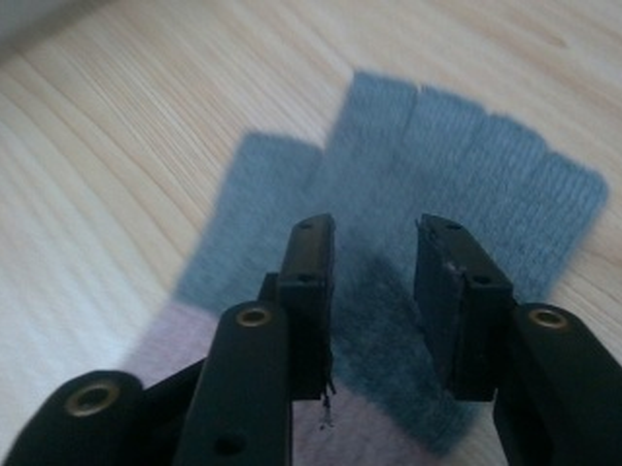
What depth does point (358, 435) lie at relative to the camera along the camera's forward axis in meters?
0.090

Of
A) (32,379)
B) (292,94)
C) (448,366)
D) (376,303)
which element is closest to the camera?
(448,366)

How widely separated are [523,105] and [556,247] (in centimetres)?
6.9

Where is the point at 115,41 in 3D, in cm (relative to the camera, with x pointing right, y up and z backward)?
(-8.2, 8.0, -18.1)

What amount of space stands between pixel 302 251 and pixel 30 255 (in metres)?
0.108

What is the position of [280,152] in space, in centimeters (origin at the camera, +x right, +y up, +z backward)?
(-1.0, 2.8, -14.6)

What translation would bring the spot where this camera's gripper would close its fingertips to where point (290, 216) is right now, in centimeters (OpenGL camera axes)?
(-2.1, 1.1, -0.8)

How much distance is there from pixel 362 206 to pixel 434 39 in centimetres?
9.6

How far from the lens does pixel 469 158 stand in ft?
0.398

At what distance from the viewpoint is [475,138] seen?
0.125 metres

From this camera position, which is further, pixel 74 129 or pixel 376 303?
pixel 74 129

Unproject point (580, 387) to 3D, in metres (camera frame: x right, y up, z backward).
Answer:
(0.034, -0.020, -0.052)

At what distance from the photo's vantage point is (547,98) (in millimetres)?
153

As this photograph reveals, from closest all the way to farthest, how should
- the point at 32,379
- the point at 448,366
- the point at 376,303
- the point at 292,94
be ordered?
the point at 448,366, the point at 376,303, the point at 32,379, the point at 292,94

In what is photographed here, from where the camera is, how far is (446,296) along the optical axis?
0.077 meters

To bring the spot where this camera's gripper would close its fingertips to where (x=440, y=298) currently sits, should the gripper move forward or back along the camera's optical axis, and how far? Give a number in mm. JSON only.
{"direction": "back", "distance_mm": 32}

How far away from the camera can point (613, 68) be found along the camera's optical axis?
15.7 cm

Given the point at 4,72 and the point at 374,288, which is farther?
the point at 4,72

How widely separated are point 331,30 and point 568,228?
0.398 feet

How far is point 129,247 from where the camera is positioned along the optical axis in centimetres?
14.1

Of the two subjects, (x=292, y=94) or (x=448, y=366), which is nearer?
(x=448, y=366)

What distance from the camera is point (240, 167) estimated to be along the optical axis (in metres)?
0.149

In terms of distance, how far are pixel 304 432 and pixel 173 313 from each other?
5.7 cm

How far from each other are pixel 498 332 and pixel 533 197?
59 mm

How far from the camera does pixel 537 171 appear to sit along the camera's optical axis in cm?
11.7

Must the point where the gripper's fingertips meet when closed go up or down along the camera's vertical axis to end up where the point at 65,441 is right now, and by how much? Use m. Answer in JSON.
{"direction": "down", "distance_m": 0.017}

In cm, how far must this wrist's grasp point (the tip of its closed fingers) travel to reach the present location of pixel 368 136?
4.4
